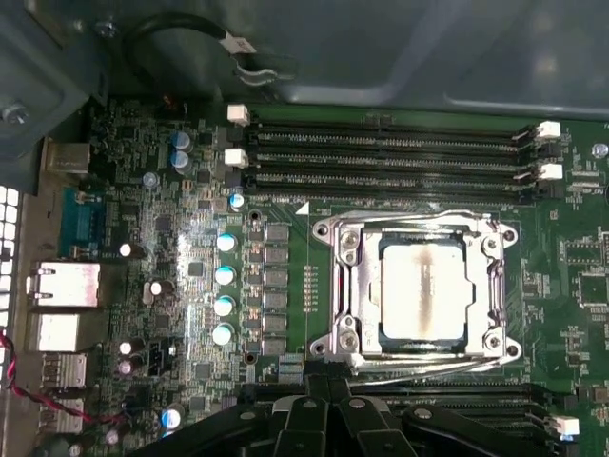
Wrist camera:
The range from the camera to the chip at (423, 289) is 0.177 metres.
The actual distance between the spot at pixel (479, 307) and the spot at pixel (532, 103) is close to 0.105 metres.
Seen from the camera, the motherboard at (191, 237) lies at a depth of 0.180 metres.
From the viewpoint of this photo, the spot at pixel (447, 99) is 0.185 metres away.
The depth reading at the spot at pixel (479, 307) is 0.179 metres.
